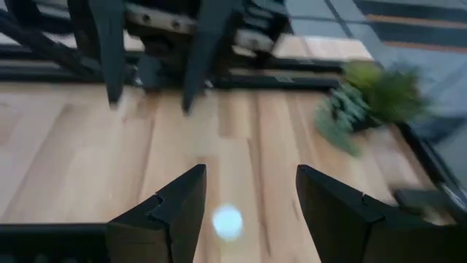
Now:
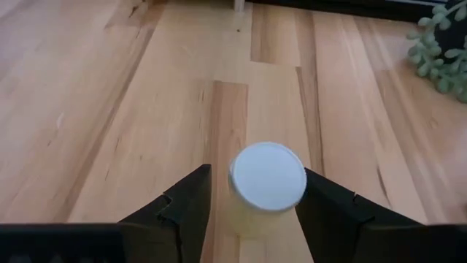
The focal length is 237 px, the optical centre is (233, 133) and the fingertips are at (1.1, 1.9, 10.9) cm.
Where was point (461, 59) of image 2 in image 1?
[347, 119]
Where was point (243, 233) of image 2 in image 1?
[222, 247]
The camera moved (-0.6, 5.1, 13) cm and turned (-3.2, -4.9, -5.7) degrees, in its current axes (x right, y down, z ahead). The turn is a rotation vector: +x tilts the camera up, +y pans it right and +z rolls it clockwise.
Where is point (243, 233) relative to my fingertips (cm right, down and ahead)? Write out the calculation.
Same point in image 1: (222, 247)
Lens distortion: small
With the camera's turn undone = (222, 247) rotated by (3.2, 4.9, 5.7) degrees = (232, 230)
Parallax in x = 232 - 243 = -11 px
Pixels from centre = 232 - 233 = -1 px
Depth = (focal length × move right - pixels from centre × move ahead) / parallax = (237 × (-0.6) - (-1) × 13) / (-11) = (-142.2 - (-13)) / (-11) = -129.2 / (-11) = 11.7 cm
Right of the camera = (x - centre x) × depth / focal length = (243 - 233) × 11.7 / 237 = 0.5 cm
Down from the camera = (y - centre y) × depth / focal length = (233 - 133) × 11.7 / 237 = 4.9 cm
Offset = (right, down, depth) - fingertips = (0.5, 4.9, 11.7) - (1.1, 1.9, 10.9) = (-0.6, 3.0, 0.8) cm
Would the fingertips close on that exact spot? no
